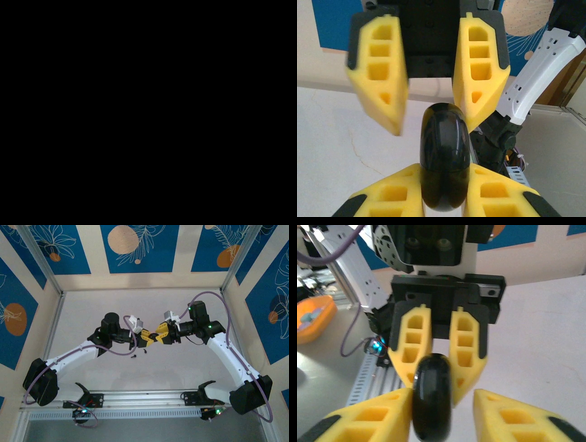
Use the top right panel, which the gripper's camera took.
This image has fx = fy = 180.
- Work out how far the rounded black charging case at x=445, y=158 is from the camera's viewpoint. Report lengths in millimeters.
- About 63 mm.
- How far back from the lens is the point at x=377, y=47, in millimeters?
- Estimated at 94 mm.
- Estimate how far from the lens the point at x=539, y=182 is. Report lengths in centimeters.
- The point at x=539, y=182 sits about 44.5 cm away.
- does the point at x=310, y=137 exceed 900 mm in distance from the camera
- nope
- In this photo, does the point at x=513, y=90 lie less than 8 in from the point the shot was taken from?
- nope
